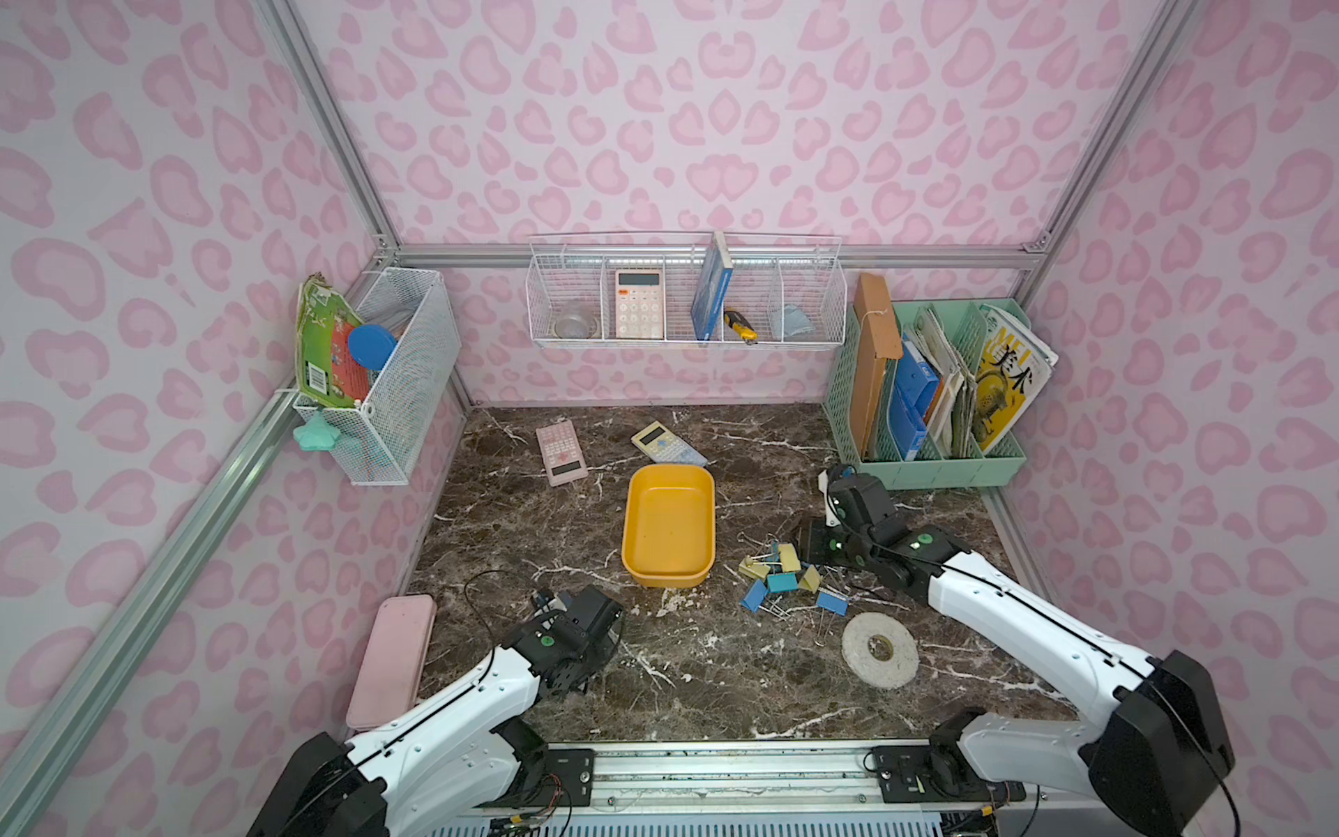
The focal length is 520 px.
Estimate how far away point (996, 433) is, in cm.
104.4
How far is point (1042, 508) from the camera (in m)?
1.02
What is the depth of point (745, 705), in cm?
81.3
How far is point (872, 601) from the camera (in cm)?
92.2
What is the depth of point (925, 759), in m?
0.75
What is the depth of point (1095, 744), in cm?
48.0
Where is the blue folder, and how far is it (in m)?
(915, 385), 0.984 m
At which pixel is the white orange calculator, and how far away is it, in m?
(639, 308), 0.963 m
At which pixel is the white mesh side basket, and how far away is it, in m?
(419, 308), 0.837 m
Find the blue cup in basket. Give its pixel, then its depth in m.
(789, 321), 1.034 m
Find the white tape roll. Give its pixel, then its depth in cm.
(892, 673), 83.4 cm
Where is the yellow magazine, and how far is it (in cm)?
(1016, 363), 99.0 cm
